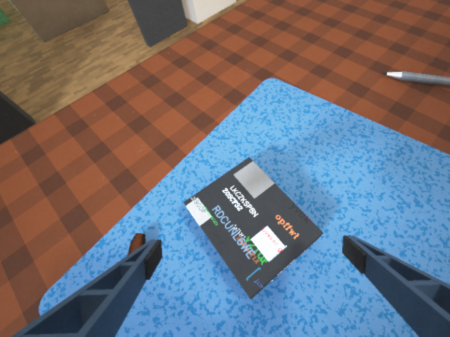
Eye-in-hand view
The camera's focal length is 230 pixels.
To center on the pen, the arm must translate right.
Relative to my fingers, the spot at (418, 137) is on my right.
Laterally, the spot at (183, 264) lies away from the gripper tips by 49 mm left.
Straight-line range from the fingertips to the box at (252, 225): 46 mm.
To be in line with the spot at (313, 258), the fingertips should slide 50 mm right.
Along where the gripper points, the separation between its tips and the pen is 147 mm.
